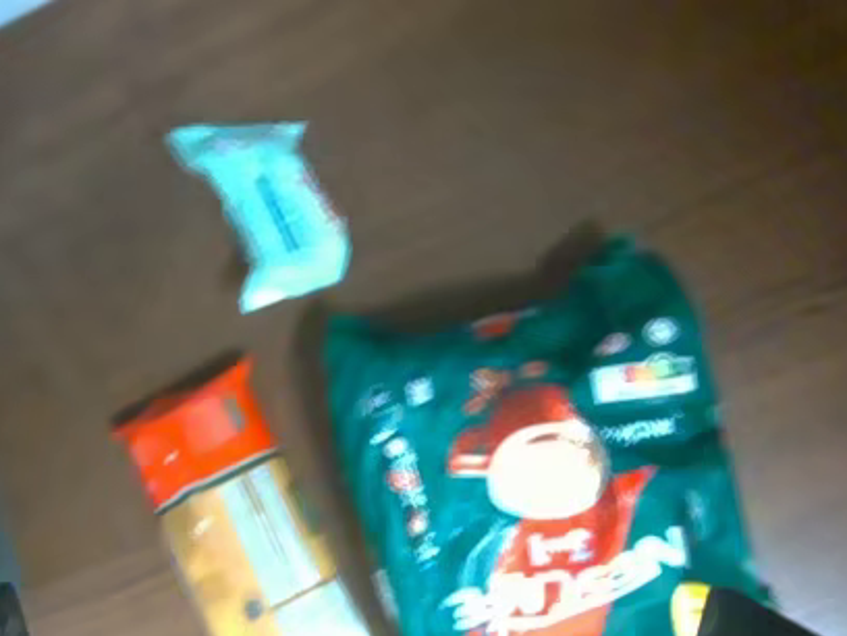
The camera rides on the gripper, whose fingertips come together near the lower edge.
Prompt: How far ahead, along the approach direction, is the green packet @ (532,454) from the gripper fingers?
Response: 0.211 metres.

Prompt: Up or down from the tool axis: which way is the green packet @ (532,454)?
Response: Down.

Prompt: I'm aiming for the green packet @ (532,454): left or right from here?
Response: Right.

